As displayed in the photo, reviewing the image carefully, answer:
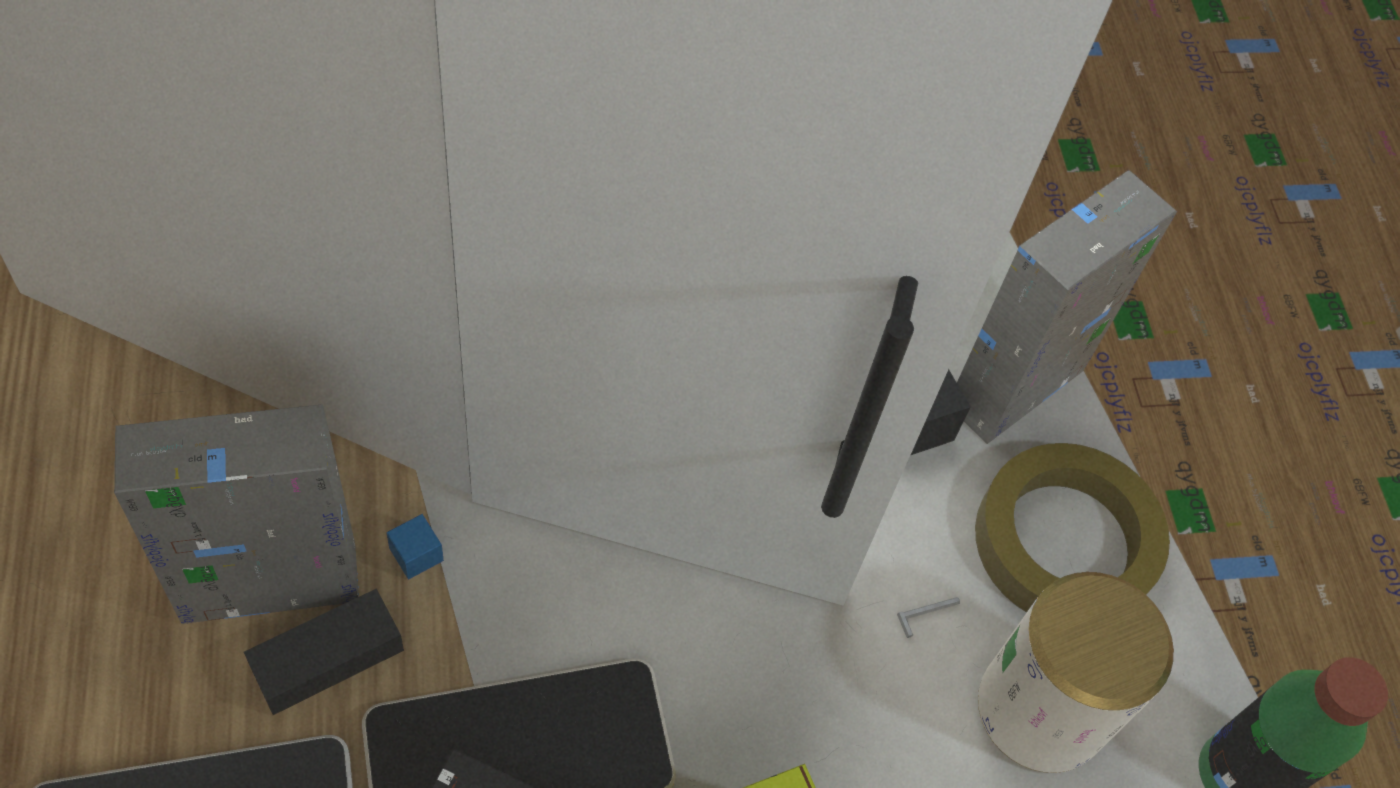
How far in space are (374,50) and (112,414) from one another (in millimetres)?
400

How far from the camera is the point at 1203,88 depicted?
95.65 inches

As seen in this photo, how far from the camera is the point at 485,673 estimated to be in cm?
82.4

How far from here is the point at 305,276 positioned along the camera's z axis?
29.66 inches

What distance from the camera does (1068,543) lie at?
2.956ft

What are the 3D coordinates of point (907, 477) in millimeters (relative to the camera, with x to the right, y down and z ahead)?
(127, 51, 914)

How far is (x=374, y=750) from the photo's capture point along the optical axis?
788 mm

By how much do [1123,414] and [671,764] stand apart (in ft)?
4.695

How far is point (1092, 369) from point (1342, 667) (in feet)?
4.683

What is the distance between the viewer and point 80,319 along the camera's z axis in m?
0.916

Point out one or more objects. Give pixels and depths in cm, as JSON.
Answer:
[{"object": "hex key", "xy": [923, 610], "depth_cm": 86.5}, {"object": "box", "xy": [1060, 302], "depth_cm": 80.0}]

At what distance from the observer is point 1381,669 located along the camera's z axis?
1.920 metres

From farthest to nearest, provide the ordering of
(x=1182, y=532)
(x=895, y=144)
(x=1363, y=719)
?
1. (x=1182, y=532)
2. (x=1363, y=719)
3. (x=895, y=144)

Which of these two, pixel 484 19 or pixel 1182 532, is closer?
pixel 484 19

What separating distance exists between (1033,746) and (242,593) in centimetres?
43.0

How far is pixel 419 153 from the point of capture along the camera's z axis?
2.058 ft

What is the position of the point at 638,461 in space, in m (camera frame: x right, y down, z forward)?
(-0.032, 0.035, 0.783)
